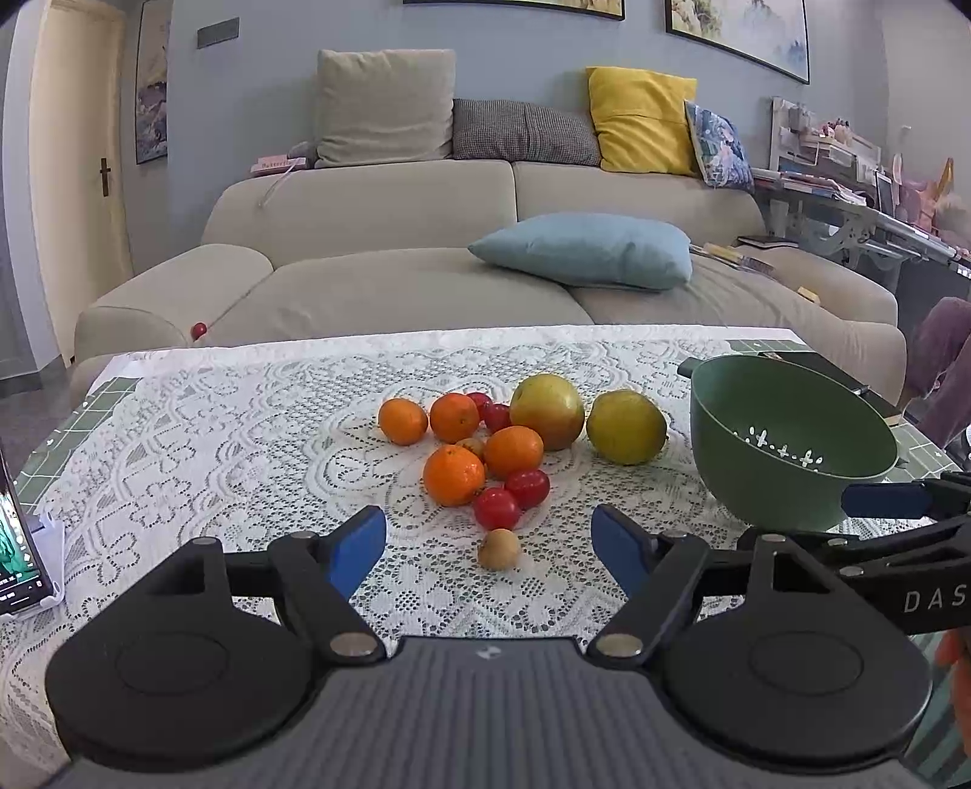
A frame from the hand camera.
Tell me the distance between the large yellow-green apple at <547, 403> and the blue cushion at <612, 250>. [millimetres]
570 mm
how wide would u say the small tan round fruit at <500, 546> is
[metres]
0.026 m
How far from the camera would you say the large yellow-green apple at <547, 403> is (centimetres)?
36.9 cm
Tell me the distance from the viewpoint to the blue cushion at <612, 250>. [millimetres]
817 mm
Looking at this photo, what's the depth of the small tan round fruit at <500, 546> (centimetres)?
27.4 cm
